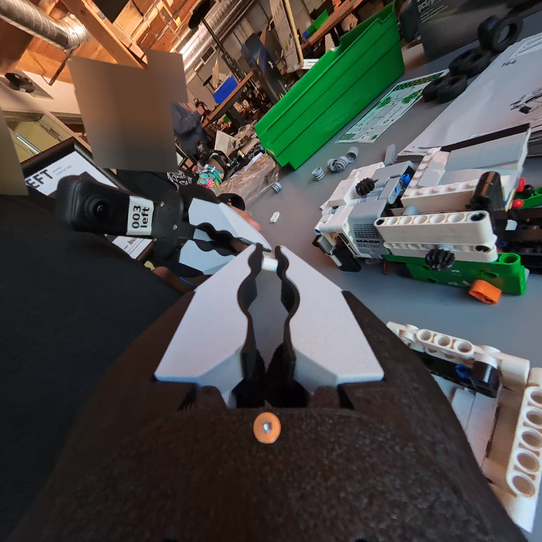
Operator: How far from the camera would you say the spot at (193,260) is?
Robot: approx. 21.3cm
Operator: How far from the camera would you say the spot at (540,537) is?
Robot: approx. 8.5cm
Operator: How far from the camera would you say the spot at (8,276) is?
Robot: approx. 18.7cm
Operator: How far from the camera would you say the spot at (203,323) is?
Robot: approx. 8.0cm
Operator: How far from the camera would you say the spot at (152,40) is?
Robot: approx. 491.4cm
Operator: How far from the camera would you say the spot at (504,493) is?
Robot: approx. 8.4cm
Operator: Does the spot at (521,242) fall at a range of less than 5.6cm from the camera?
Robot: no
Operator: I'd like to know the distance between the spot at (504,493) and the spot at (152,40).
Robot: approx. 747.7cm
